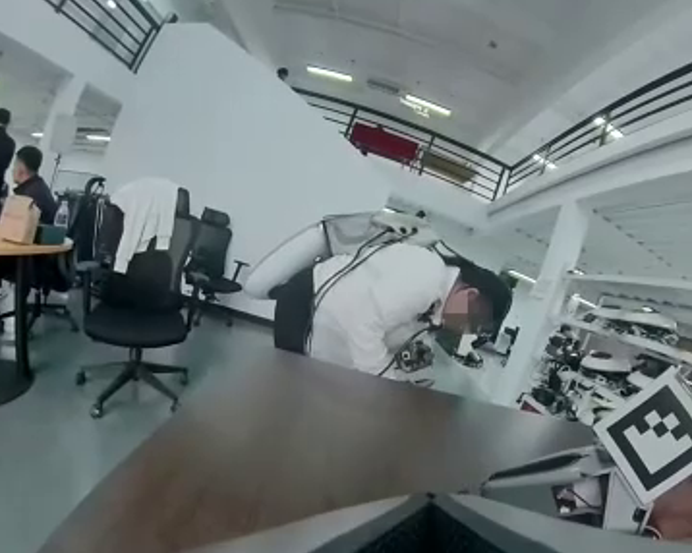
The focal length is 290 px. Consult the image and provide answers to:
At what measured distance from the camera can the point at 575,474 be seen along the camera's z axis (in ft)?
0.44

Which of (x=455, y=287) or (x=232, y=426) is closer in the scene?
(x=232, y=426)

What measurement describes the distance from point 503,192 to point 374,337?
5.31 m

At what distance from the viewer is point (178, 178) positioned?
346.0 centimetres

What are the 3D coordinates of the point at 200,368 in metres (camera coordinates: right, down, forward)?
(-1.099, 0.619, 2.087)

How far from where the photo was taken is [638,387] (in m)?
1.15

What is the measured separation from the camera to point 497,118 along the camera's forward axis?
6.43 meters

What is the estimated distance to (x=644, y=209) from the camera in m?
2.10

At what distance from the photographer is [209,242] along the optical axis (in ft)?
10.90

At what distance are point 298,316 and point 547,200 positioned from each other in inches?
129.89

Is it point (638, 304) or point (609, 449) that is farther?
point (638, 304)

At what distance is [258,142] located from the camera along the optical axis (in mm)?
3454

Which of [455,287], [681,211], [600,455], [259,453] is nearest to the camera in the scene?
[600,455]

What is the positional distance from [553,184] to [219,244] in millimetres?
3791

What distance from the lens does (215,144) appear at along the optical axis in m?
3.45

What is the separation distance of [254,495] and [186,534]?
0.207 feet

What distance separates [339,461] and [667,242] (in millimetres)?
4275

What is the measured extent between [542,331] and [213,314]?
12.011 ft

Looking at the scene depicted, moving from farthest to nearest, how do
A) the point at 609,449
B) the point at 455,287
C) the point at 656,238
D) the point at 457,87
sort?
the point at 457,87 > the point at 656,238 > the point at 455,287 > the point at 609,449

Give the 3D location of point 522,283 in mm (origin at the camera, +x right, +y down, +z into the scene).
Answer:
(3610, -1, 5382)

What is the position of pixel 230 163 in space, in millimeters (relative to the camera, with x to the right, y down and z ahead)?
(-1332, -1309, 3460)

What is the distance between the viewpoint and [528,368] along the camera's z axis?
2343 mm

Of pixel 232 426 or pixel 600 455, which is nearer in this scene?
pixel 600 455
